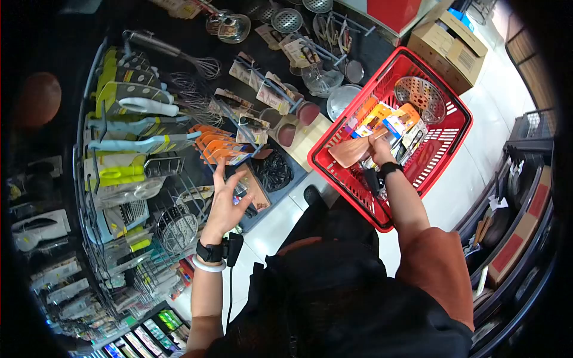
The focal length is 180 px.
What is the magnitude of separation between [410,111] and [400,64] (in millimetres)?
179

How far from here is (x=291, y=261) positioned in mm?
295

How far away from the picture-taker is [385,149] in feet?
1.438

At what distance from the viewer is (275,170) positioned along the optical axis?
1.052 meters

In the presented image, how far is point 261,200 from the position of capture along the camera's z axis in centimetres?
116.1

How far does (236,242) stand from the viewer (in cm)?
33.9

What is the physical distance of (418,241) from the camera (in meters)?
0.218

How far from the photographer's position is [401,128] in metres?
0.492

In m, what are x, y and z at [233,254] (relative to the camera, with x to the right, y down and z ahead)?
(-0.107, 0.160, 0.337)

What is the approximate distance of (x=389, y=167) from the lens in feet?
1.339

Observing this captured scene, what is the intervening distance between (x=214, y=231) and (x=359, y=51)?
742mm

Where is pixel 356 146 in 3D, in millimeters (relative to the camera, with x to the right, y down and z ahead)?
(213, -88, 526)

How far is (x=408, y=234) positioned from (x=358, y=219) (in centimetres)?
19.1

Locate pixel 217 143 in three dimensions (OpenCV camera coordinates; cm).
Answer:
(-19.9, -9.2, 50.0)

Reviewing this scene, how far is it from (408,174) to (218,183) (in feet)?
2.060

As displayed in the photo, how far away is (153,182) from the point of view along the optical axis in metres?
0.424

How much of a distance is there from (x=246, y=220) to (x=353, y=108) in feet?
3.360
